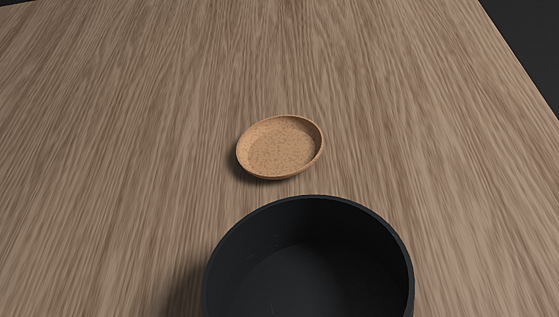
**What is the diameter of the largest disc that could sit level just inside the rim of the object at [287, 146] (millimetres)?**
51

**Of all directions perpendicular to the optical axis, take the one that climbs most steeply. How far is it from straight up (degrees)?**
44

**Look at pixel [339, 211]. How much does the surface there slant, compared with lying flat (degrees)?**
90

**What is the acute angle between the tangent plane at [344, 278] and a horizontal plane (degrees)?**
0

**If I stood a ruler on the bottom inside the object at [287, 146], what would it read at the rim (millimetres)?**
6

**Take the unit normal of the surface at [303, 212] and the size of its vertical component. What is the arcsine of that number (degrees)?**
0

